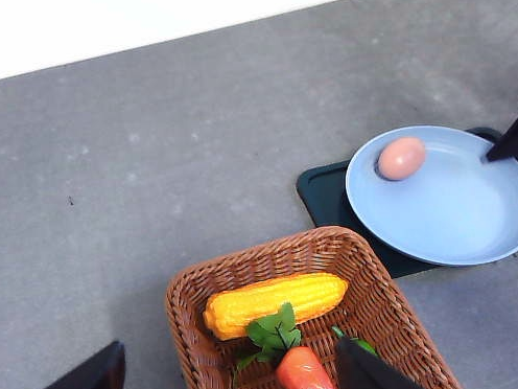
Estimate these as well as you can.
Which has the larger depth value, the egg near 402,158 or the corn cob near 313,294? Answer in JSON.
Answer:
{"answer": "egg"}
Could you tell me the width of the egg near 402,158? In inches, please. Answer in JSON.
Answer:
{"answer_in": 2.3}
From where this photo was taken, how far away is the carrot near 302,375? In inches, please. Answer in JSON.
Answer:
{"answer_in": 15.4}
